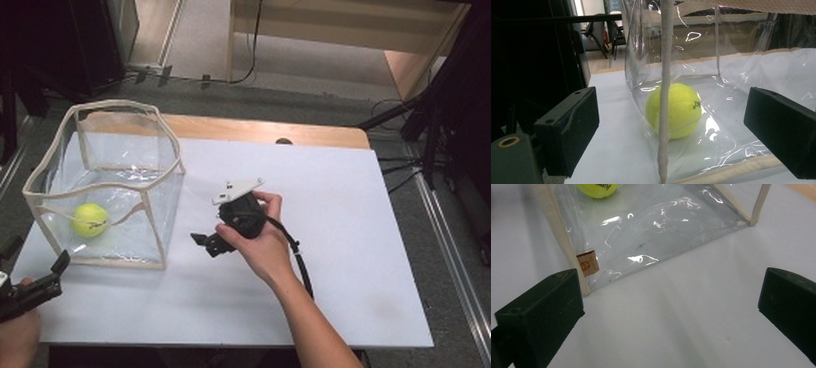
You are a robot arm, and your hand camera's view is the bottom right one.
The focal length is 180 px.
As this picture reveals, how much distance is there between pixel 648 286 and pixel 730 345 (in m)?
0.107

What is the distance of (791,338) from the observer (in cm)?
7.2

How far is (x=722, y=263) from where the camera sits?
22.3 centimetres

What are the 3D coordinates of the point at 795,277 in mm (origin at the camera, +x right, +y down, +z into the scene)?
(61, 1, 74)

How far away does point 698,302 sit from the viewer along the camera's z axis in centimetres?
19.8

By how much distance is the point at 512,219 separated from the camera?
0.901ft

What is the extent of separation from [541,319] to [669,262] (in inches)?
7.06

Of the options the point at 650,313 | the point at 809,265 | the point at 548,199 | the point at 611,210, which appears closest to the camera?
the point at 548,199

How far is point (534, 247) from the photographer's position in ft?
0.799

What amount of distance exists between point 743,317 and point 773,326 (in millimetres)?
31

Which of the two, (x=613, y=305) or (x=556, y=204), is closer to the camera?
(x=556, y=204)

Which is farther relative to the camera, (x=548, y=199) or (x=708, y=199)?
(x=708, y=199)

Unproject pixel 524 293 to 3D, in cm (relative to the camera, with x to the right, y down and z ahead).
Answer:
(-4.7, 0.7, 6.6)

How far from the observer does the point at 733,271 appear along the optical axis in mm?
216

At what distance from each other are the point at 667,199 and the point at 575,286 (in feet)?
0.804

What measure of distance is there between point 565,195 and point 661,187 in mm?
161

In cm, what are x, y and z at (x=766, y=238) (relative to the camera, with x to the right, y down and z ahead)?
(15.4, -5.0, 23.9)

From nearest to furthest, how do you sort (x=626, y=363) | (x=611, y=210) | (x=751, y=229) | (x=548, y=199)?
(x=548, y=199) → (x=626, y=363) → (x=751, y=229) → (x=611, y=210)

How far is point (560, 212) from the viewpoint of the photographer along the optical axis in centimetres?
12.7

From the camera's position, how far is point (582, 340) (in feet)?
0.599

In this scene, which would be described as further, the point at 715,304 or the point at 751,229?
the point at 751,229

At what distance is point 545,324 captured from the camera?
64 millimetres
